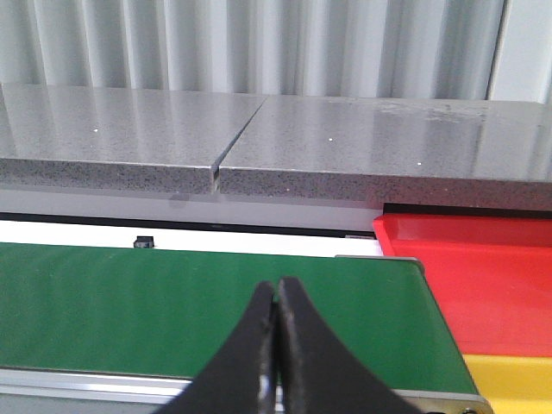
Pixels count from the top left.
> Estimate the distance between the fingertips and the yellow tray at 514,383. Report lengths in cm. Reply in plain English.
29.6 centimetres, roughly.
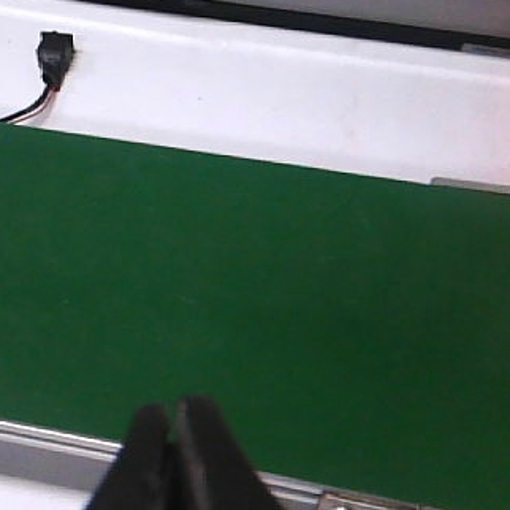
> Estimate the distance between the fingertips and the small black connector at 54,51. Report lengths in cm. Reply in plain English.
41.8 centimetres, roughly.
